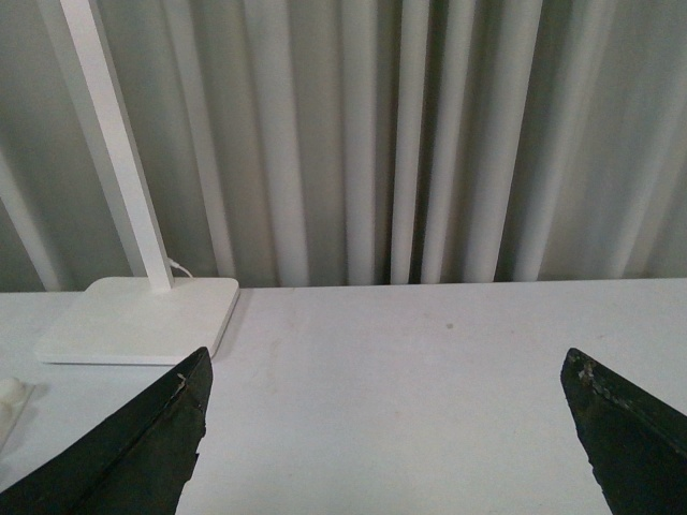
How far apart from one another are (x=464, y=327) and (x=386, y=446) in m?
0.212

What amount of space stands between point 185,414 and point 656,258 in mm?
795

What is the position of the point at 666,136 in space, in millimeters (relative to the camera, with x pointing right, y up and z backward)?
(411, 161, -540)

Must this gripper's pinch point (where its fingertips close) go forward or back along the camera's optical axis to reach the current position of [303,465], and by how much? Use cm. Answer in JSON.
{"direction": "forward", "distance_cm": 27.3}

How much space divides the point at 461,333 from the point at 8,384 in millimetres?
511

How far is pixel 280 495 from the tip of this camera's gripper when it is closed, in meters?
0.307

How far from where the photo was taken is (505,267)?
66.4cm

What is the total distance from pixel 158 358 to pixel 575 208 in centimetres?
60.8

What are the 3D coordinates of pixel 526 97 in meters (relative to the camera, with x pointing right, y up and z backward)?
(0.229, 0.208, -0.533)

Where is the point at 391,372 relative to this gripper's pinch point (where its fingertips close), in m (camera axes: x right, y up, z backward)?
(0.045, -0.100, -0.375)

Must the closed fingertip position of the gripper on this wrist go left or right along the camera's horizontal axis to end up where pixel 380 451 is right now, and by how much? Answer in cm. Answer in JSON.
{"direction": "right", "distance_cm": 2.5}

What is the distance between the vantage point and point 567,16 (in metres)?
0.482

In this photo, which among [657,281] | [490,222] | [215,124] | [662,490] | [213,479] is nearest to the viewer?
[662,490]

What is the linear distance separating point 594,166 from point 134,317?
65.6 centimetres

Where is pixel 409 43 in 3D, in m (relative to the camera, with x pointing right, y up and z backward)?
(0.075, 0.251, -0.485)

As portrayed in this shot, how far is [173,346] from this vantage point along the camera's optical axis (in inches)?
19.26

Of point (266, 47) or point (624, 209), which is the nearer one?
point (266, 47)

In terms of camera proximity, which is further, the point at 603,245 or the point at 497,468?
the point at 603,245

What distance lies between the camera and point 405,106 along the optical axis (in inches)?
20.62

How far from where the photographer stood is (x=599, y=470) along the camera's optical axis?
87 millimetres

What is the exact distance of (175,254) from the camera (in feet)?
2.188

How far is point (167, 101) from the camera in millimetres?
554

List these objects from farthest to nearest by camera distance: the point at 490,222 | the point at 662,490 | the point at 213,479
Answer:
the point at 490,222
the point at 213,479
the point at 662,490

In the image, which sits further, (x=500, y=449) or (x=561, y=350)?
(x=561, y=350)

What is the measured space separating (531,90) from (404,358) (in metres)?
0.372

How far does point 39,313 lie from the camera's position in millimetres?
593

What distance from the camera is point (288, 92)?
1.698 feet
